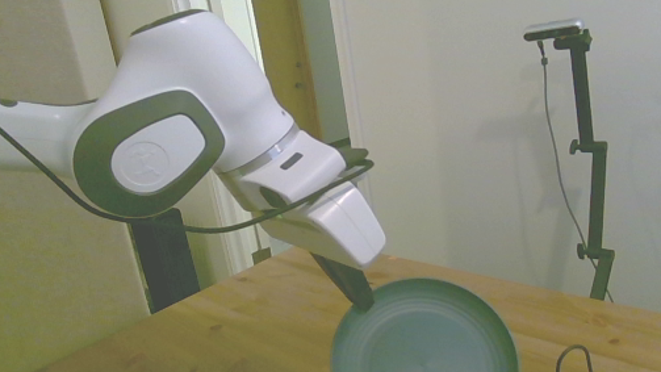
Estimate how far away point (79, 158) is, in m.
0.369
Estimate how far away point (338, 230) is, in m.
0.428
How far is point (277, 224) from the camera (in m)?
0.540
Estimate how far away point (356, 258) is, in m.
0.440
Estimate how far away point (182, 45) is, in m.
0.397
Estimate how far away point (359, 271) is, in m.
0.545
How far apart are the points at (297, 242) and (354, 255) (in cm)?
11.5
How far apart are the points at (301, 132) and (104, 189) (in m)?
0.171
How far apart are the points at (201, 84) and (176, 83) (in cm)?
1.8
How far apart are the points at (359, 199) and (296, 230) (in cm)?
10.1
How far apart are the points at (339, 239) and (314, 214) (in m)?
0.030
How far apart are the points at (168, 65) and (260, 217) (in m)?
0.220
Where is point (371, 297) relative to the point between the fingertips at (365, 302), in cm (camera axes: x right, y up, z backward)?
0.6, 0.7, 0.7
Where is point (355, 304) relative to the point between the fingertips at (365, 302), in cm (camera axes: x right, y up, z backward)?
-1.1, 0.1, 1.0
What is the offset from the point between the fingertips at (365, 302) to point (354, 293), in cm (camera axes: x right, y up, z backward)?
-1.2, 1.6, 2.7
